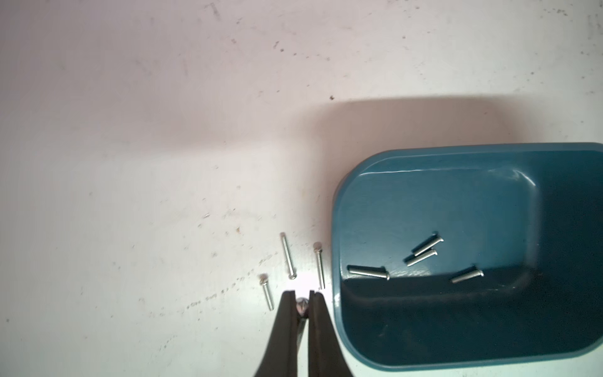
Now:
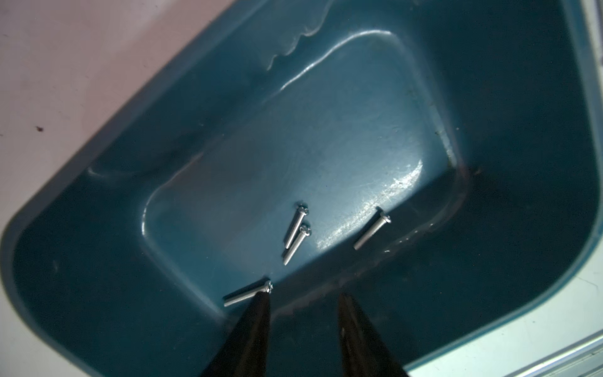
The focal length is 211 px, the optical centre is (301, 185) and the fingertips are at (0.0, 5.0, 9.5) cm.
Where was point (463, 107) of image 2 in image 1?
[548, 234]
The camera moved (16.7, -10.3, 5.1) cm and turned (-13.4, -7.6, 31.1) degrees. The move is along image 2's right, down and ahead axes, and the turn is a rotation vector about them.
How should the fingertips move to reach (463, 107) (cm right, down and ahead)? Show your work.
Match in image 1: (548, 234)
Lens distortion: small
Corrected for the turn = (548, 234) rotated by (13.4, 7.6, -31.1) degrees = (616, 14)
Disparity in x = 616 − 463 = 153 px
Pixels from centre = 616 − 301 = 315 px
Depth = (focal length × move right − pixels from centre × move ahead) ÷ disparity = (211 × 16.7 − 315 × 5.1) ÷ 153 = (3523.7 − 1606.5) ÷ 153 = 1917.2 ÷ 153 = 12.5 cm
Right of the camera ≈ 9.6 cm
Down from the camera ≈ -4.3 cm
From the fingertips = (right, down, depth) − fingertips = (9.6, -4.3, 12.5) − (0.0, 5.0, 9.5) = (9.6, -9.3, 3.0) cm
Between the fingers? no
